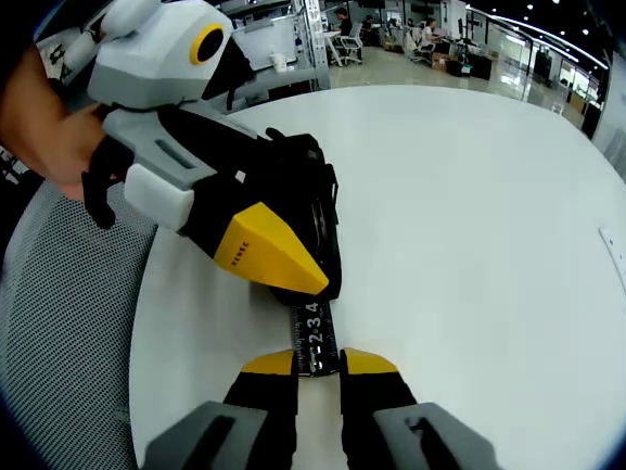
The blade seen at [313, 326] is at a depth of 12.7 centimeters.
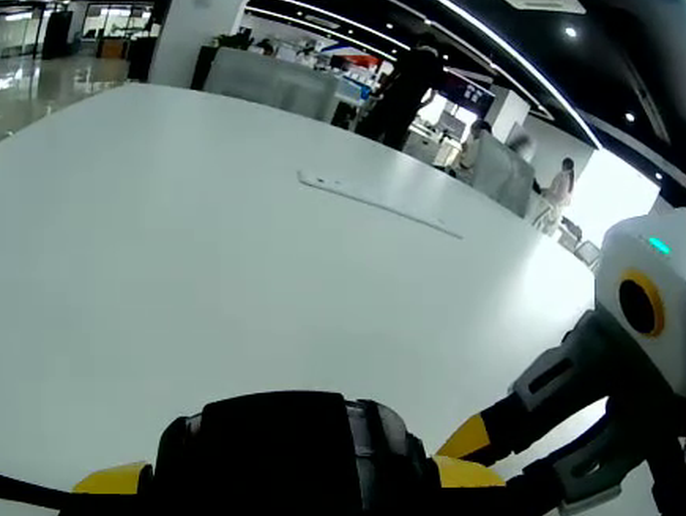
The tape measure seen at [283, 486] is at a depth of 5.9 centimeters.
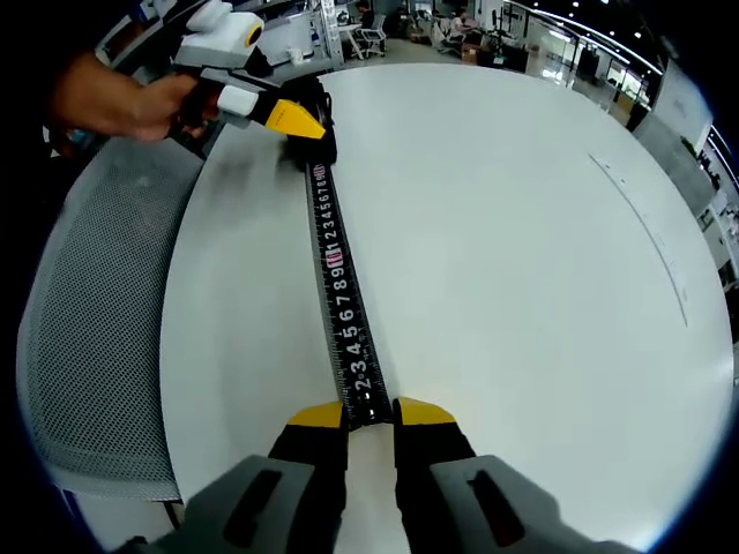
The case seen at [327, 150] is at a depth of 20.1 centimeters.
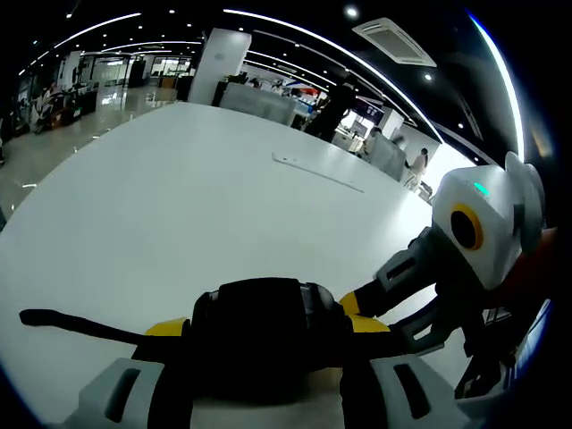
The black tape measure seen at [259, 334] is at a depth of 6.5 centimeters.
